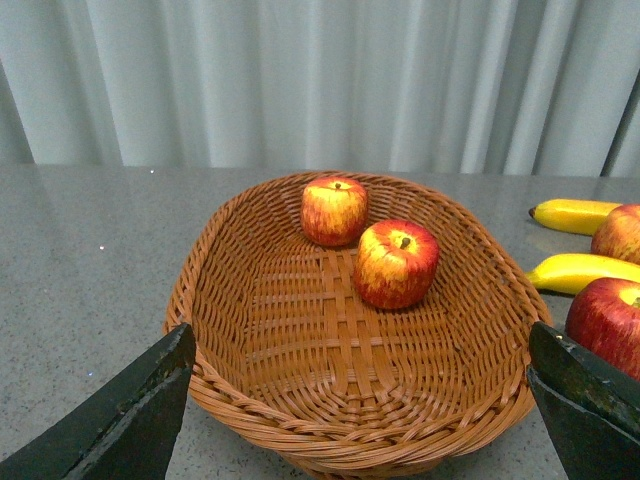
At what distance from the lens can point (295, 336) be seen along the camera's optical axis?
11.76 inches

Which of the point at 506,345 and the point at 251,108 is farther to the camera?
the point at 251,108

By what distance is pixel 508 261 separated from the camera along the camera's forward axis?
0.962 ft

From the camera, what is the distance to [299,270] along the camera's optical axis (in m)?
0.375

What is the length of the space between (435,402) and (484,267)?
11.5 cm

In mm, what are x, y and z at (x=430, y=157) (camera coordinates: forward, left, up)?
(678, -188, 150)

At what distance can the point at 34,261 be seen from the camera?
1.341 feet

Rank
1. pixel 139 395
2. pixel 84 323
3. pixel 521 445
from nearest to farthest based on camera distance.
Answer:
pixel 139 395, pixel 521 445, pixel 84 323

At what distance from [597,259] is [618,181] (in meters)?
0.384

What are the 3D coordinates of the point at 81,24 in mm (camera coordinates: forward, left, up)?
(600, 362, 336)

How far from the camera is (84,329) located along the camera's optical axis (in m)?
0.319

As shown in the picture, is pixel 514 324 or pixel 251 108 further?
pixel 251 108

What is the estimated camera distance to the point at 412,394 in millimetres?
252

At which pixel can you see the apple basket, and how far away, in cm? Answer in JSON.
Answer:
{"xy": [330, 440], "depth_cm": 16.2}

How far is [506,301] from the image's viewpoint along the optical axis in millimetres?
268

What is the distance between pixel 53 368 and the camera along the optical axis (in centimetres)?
28.3

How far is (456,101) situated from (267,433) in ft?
1.992

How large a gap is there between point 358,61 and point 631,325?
0.517 meters
